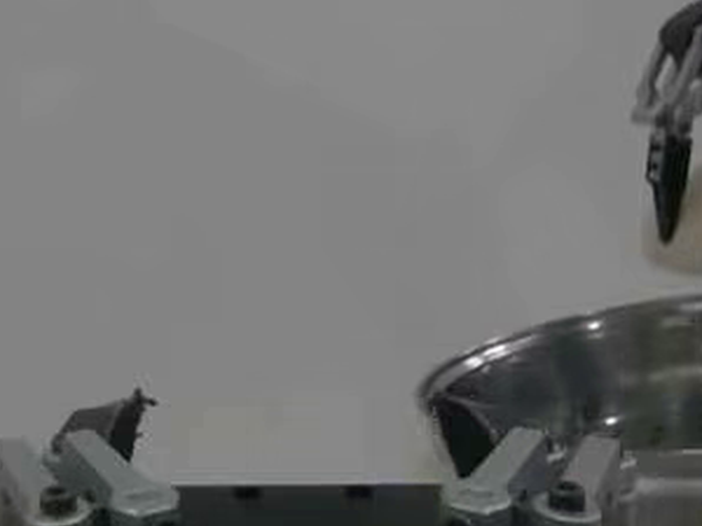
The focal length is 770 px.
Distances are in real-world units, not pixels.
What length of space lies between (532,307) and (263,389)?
25.5 cm

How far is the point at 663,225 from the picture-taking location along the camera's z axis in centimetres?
42.6

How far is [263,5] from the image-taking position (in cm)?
64.3

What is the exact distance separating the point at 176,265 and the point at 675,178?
39.8 centimetres

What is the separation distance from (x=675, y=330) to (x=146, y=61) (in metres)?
0.445

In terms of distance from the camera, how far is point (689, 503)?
0.306m

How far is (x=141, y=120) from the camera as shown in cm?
63.2

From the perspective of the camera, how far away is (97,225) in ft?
2.081

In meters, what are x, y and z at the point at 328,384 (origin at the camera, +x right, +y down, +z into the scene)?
(-0.023, 0.108, 0.696)

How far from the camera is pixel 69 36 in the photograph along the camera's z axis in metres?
0.610

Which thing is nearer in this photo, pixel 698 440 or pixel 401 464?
pixel 698 440

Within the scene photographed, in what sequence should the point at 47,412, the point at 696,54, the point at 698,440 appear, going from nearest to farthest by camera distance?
the point at 696,54
the point at 698,440
the point at 47,412

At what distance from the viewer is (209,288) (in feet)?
2.173

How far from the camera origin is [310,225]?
67.5 centimetres

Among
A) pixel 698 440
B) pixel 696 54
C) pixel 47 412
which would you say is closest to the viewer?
pixel 696 54

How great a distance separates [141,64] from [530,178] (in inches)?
14.02

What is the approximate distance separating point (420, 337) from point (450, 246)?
86 millimetres

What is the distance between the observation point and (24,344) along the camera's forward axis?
2.077 ft

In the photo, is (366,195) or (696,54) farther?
(366,195)

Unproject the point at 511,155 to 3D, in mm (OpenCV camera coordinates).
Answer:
(139, -96, 705)

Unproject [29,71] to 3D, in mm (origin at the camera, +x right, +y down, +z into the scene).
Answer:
(-268, -159, 606)

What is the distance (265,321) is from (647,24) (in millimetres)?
432

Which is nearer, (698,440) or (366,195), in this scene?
(698,440)
